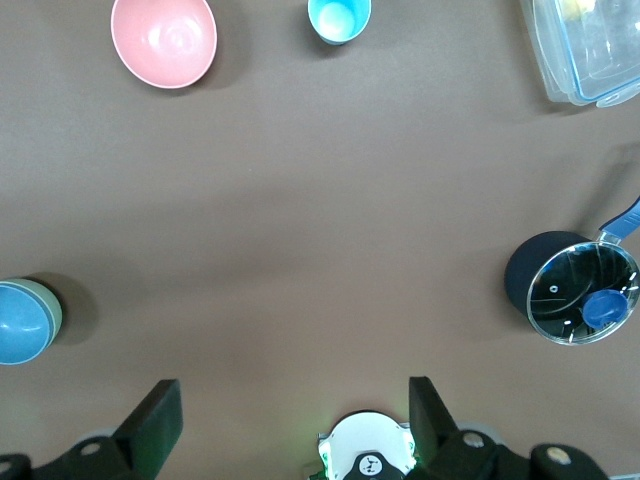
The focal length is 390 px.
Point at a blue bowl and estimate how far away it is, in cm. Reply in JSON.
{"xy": [18, 322], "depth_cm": 62.9}
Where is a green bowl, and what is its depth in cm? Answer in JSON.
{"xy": [55, 311], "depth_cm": 62.1}
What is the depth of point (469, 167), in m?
0.605
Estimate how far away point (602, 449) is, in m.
0.774
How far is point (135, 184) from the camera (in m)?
0.605
